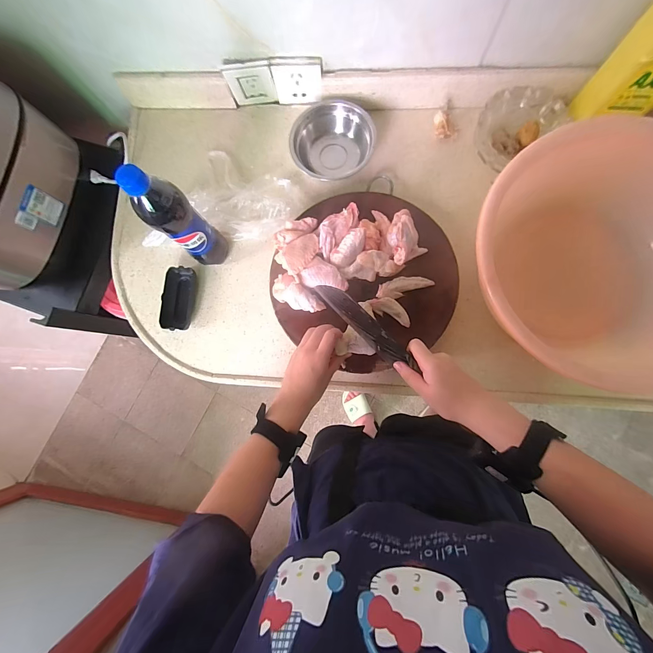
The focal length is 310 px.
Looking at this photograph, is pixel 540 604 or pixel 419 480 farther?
pixel 419 480

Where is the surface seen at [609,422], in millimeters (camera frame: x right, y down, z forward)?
(1128, 383, 1247)

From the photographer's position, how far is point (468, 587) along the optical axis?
0.19 metres

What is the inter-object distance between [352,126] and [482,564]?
62.2 cm

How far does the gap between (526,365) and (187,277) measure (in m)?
0.60

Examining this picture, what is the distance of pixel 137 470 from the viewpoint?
134.4cm

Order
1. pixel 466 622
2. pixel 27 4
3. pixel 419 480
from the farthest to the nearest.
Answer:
pixel 27 4
pixel 419 480
pixel 466 622

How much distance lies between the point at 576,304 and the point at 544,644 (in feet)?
1.78

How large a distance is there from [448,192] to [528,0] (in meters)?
0.25

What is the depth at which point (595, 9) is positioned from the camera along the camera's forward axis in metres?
0.44

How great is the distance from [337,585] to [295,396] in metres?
0.24

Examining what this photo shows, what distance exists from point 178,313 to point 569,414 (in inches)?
58.76

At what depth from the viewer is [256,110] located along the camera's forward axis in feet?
2.03

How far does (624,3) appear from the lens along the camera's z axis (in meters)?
0.43

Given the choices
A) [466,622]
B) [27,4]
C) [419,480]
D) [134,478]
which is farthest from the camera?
[134,478]

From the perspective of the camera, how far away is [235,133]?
0.62m

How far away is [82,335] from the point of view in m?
1.45

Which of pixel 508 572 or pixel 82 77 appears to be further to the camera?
pixel 82 77

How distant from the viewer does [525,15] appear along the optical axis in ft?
1.47

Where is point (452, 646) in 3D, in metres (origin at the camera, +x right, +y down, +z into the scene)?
(0.068, 0.172, 0.168)

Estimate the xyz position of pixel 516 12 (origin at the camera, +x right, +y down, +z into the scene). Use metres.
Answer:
(0.271, -0.448, 0.445)

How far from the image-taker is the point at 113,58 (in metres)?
0.54

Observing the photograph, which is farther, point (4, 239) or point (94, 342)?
point (94, 342)
